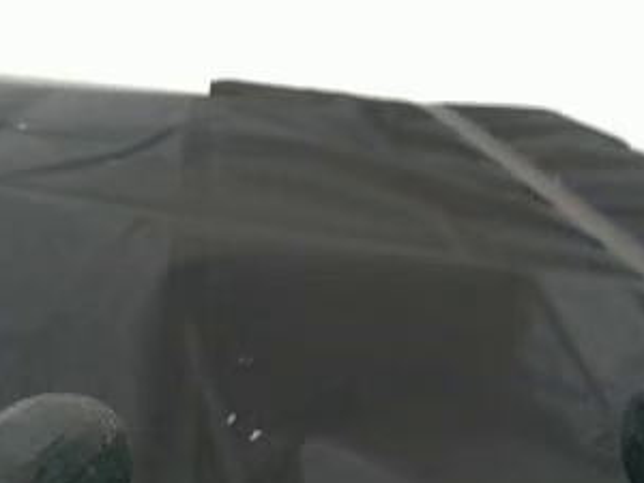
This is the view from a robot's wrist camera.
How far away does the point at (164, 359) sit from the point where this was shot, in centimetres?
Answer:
25.7 cm
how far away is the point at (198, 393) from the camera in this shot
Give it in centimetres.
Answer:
24.1 cm
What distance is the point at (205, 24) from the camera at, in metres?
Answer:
0.624 m
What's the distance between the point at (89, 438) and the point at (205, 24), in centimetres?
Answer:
57.0 cm
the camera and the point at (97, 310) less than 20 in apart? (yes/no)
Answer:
Yes
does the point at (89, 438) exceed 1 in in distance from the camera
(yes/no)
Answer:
Yes
